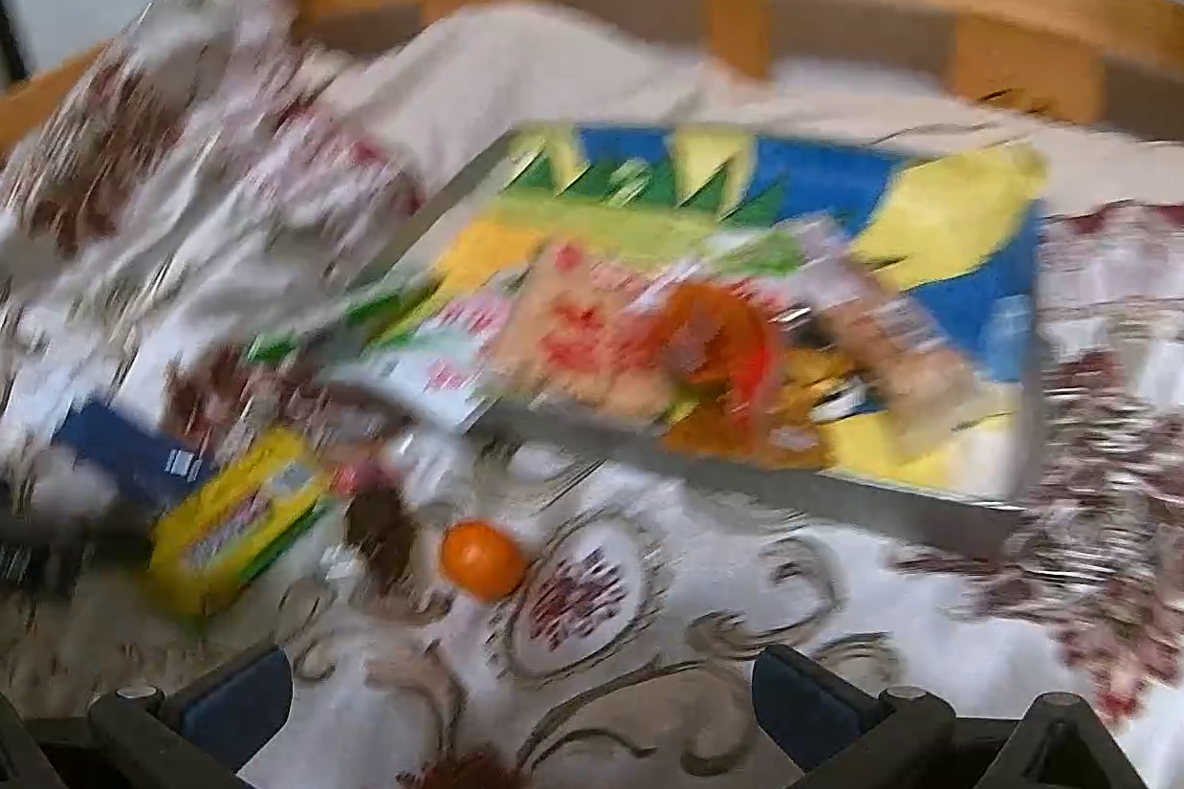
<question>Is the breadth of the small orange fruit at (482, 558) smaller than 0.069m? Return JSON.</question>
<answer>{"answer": true}</answer>
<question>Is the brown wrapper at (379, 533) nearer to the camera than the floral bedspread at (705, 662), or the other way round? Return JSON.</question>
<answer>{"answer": "floral bedspread"}</answer>
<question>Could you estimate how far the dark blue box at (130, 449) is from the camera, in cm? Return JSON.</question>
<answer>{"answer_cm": 33.0}</answer>
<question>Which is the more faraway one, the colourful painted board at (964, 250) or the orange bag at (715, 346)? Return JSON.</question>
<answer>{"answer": "colourful painted board"}</answer>
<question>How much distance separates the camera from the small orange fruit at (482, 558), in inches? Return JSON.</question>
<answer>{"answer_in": 10.6}</answer>
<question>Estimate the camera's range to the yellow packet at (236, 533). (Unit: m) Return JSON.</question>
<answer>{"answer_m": 0.301}</answer>
